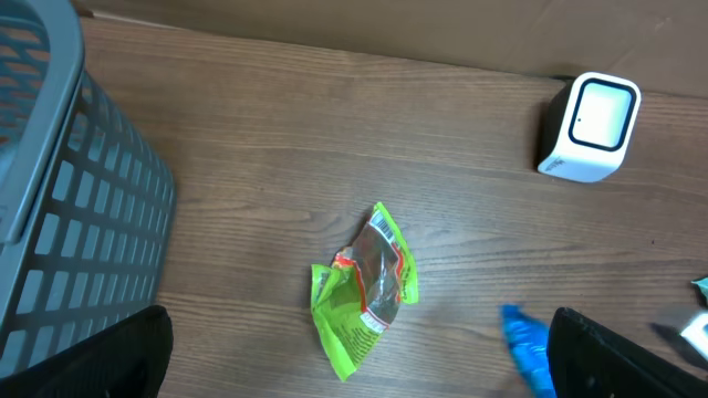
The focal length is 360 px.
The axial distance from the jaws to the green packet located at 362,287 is 24.9 cm.
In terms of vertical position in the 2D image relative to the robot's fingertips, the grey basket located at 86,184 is further up.
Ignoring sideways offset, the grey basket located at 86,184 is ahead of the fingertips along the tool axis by 18.0 cm.
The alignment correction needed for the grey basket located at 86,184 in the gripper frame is 20.7 cm to the left and 3.7 cm down.
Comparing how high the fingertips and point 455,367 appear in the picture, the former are higher.
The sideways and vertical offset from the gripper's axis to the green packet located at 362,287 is 0.7 cm to the right and 19.4 cm down.
